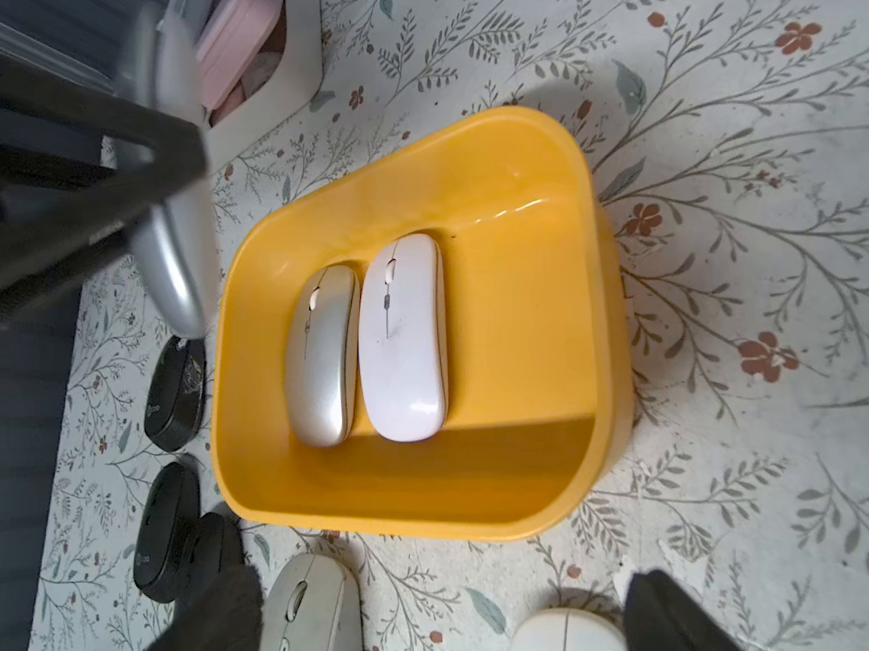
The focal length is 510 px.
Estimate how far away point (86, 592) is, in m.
0.509
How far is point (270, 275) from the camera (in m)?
0.339
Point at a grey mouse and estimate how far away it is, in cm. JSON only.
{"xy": [321, 361], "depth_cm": 32.1}
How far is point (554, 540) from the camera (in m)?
0.241
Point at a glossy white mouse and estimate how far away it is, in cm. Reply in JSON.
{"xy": [402, 310], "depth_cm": 28.7}
